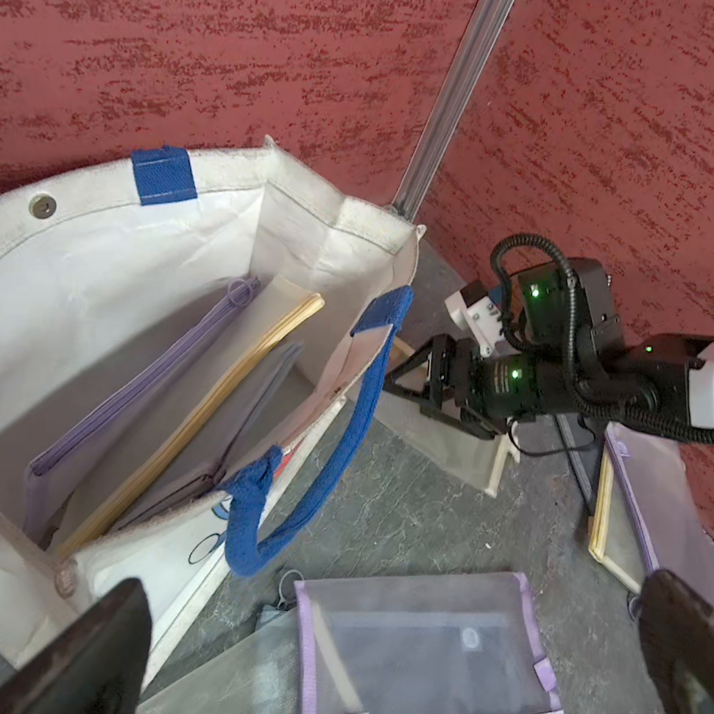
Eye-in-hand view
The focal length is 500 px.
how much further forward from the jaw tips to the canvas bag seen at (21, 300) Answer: 212 millimeters
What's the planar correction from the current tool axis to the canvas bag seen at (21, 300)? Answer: left by 229 millimeters and down by 40 millimeters
